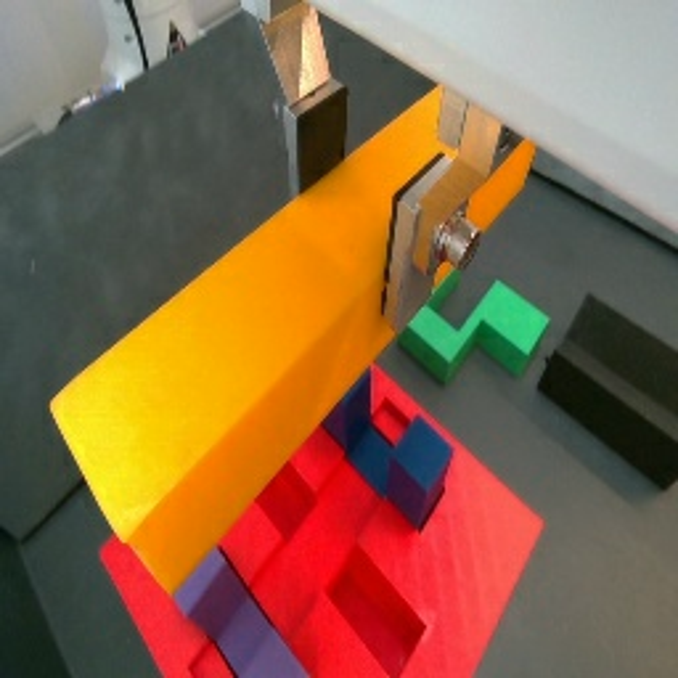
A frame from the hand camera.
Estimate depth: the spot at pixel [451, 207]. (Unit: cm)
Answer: 11.9 cm
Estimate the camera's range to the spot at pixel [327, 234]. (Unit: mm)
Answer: 146 mm
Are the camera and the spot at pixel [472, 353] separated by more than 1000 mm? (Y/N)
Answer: N
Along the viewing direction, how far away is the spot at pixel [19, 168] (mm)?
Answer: 353 mm
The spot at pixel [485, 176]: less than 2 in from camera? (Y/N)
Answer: N
